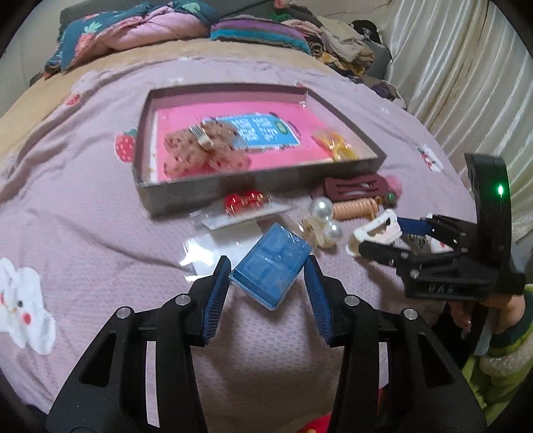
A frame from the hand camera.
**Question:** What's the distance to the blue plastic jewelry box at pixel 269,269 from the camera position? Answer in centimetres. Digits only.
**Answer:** 10.6

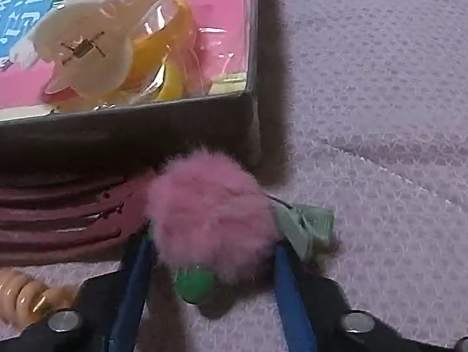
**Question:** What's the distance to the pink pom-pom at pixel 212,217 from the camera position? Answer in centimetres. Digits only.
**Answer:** 10.6

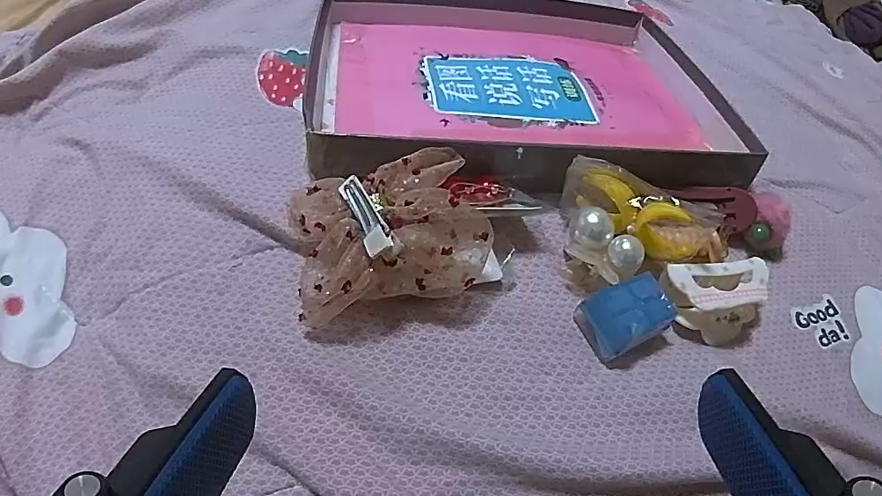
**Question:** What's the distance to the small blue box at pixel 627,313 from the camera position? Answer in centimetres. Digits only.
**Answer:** 25.3

